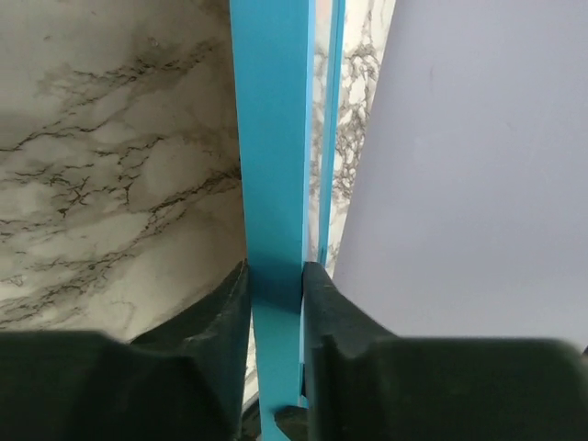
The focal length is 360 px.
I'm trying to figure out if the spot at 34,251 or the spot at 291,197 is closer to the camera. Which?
The spot at 291,197.
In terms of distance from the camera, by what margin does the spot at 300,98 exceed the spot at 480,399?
2.9 in.
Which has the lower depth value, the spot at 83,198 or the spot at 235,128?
The spot at 83,198.
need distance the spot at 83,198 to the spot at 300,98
6.6 in.
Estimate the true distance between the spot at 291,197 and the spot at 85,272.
6.8 in.
